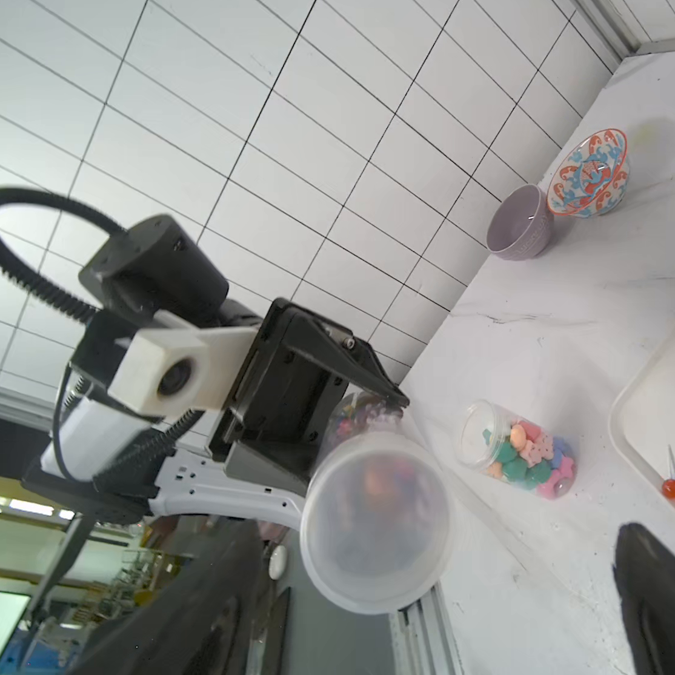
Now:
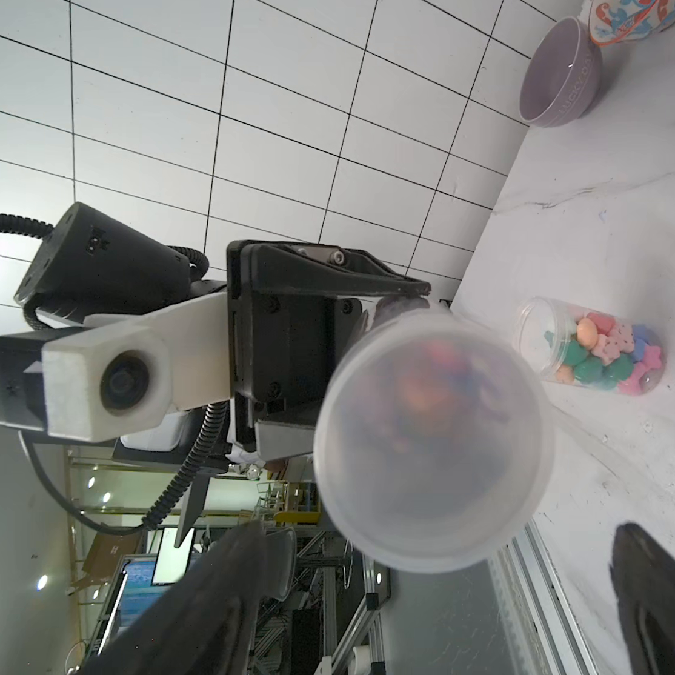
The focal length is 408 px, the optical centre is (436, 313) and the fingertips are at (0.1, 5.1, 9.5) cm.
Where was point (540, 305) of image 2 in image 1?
[484, 407]
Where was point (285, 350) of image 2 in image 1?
[280, 394]
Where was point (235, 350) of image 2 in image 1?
[243, 377]
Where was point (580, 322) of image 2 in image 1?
[514, 427]
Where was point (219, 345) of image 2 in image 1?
[234, 368]
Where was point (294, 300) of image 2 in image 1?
[305, 361]
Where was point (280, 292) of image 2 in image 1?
[299, 353]
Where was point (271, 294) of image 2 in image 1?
[292, 350]
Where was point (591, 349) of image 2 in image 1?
[519, 452]
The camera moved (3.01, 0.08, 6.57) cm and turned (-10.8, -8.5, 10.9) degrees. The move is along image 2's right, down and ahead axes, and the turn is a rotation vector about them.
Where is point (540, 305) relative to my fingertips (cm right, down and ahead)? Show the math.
In image 1: (484, 407)
Lens distortion: small, but non-square pixels can throw off triangulation
Depth by eye ≈ 34.0 cm
Right of the camera = (x − centre x) × depth ÷ focal length = (540 − 436) × 34.0 ÷ 408 = 8.7 cm
Down from the camera = (y − centre y) × depth ÷ focal length = (305 − 313) × 34.0 ÷ 408 = -0.7 cm
From the fingertips = (right, down, depth) − fingertips = (8.7, -0.7, 34.0) − (0.1, 5.1, 9.5) = (8.6, -5.8, 24.5) cm
Between the fingers? no
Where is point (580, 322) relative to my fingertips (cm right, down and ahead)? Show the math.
In image 1: (514, 427)
Lens distortion: small
Corrected for the turn = (514, 427) rotated by (10.8, 8.5, -10.9) degrees = (589, 328)
Parallax in x = 589 − 580 = 9 px, too small to triangulate
Depth by eye ≈ 33.0 cm
Right of the camera = (x − centre x) × depth ÷ focal length = (580 − 436) × 33.0 ÷ 408 = 11.6 cm
Down from the camera = (y − centre y) × depth ÷ focal length = (322 − 313) × 33.0 ÷ 408 = 0.7 cm
From the fingertips = (right, down, depth) − fingertips = (11.6, 0.7, 33.0) − (0.1, 5.1, 9.5) = (11.5, -4.4, 23.5) cm
Between the fingers? no
